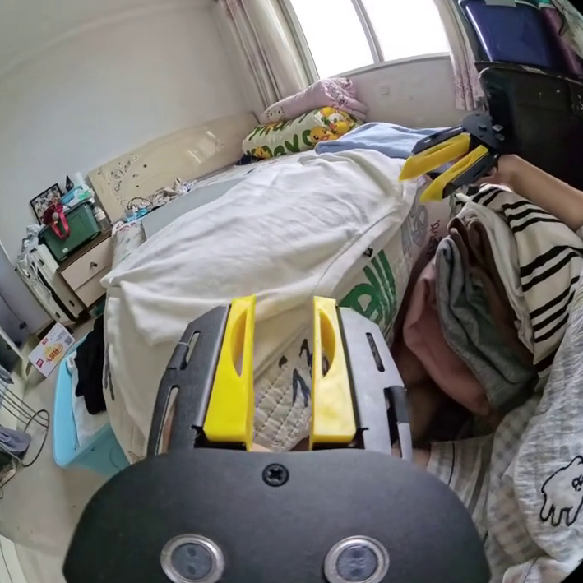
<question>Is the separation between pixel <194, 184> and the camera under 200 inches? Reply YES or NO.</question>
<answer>YES</answer>
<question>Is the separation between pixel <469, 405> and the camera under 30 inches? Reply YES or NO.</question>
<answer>YES</answer>
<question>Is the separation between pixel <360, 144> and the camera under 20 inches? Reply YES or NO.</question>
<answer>NO</answer>
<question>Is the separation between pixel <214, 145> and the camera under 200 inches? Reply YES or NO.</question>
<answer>YES</answer>
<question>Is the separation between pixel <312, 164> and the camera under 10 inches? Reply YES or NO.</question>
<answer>NO</answer>
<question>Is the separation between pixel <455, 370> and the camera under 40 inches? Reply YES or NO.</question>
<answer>YES</answer>
